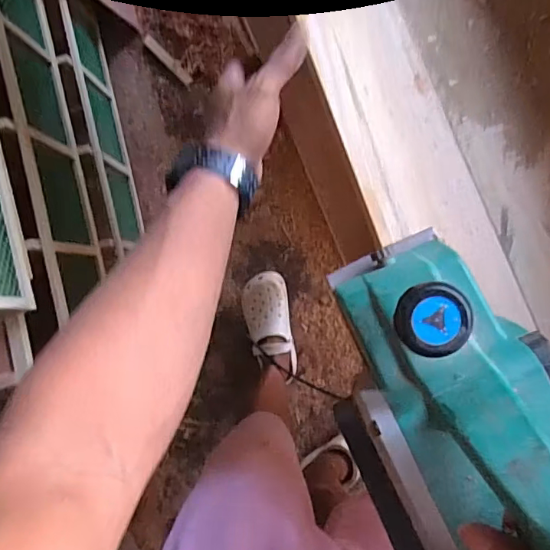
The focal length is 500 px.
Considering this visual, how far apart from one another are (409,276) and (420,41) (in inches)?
9.77

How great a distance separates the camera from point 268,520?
1.889 ft

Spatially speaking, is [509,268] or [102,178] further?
[102,178]

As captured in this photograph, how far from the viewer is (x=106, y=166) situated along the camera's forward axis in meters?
1.16

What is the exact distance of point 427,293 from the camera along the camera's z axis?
12.05 inches

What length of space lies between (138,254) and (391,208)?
21.2 centimetres

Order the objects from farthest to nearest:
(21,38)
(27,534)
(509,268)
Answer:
(21,38) → (509,268) → (27,534)

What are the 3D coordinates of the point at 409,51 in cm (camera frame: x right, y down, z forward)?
(12.7, -21.1, 46.8)

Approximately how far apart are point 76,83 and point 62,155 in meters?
0.26

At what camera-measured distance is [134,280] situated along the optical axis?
1.058 feet

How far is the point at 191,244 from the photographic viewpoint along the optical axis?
35.5 cm

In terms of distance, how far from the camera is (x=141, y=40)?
1.41 m

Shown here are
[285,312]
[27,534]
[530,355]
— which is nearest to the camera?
[27,534]

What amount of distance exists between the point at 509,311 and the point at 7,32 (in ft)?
3.22

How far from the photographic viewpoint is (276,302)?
1.25 metres

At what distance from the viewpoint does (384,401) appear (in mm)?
341

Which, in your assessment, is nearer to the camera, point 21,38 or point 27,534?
point 27,534

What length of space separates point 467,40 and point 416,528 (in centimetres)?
42.1

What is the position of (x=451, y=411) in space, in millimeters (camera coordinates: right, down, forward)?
(108, 84, 303)

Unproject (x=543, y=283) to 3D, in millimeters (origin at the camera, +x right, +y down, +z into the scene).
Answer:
(248, 8, 457)

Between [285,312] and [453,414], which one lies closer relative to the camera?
[453,414]

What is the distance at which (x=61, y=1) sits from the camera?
3.823 ft

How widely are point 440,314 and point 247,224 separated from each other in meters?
1.11
